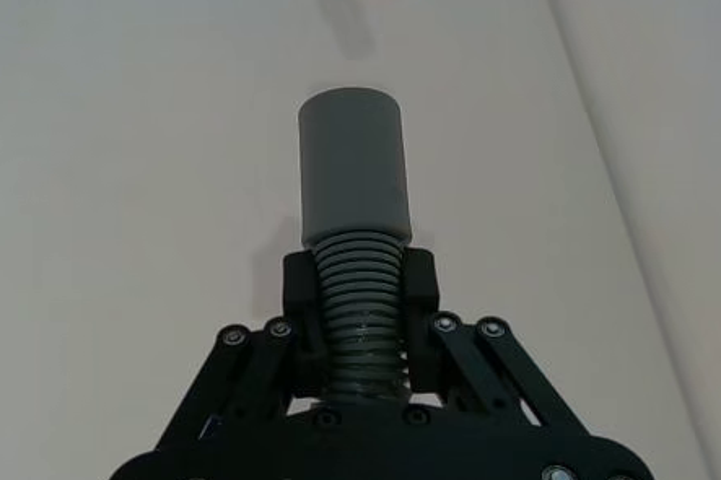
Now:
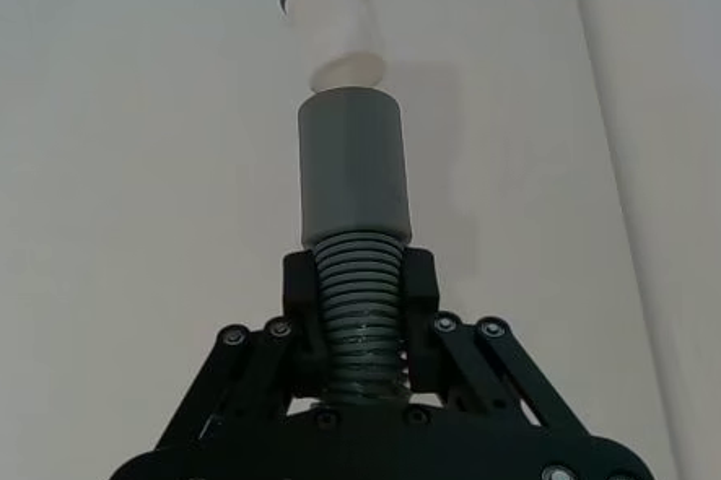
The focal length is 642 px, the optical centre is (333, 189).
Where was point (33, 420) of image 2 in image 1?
[81, 360]
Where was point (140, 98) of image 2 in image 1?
[145, 51]
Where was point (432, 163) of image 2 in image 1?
[423, 100]
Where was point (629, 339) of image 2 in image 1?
[620, 247]
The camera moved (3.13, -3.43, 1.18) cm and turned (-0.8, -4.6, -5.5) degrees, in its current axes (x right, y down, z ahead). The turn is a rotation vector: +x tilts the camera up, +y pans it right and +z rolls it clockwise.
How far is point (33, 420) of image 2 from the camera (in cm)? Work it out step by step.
Match in image 1: (81, 360)
Lens distortion: small
Corrected for the turn = (81, 360) rotated by (0.8, 4.6, 5.5) degrees = (125, 324)
Shift in y = 324 - 420 = -96 px
Pixels from centre = 324 - 189 = 135 px
Depth = (focal length * move down - pixels from centre * move ahead) / shift = (642 * (-3.43) - 135 * 1.18) / (-96) = (-2202.06 - 159.3) / (-96) = -2361.36 / (-96) = 24.6 cm
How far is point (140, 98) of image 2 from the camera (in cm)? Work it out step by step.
Match in image 1: (145, 51)
Lens distortion: small
Corrected for the turn = (145, 51) rotated by (0.8, 4.6, 5.5) degrees = (213, 30)
Shift in x = 213 - 140 = 73 px
Pixels from centre = 213 - 333 = -120 px
Depth = (focal length * move right - pixels from centre * move ahead) / shift = (642 * 3.13 - (-120) * 1.18) / 73 = (2009.46 - (-141.6)) / 73 = 2151.06 / 73 = 29.5 cm
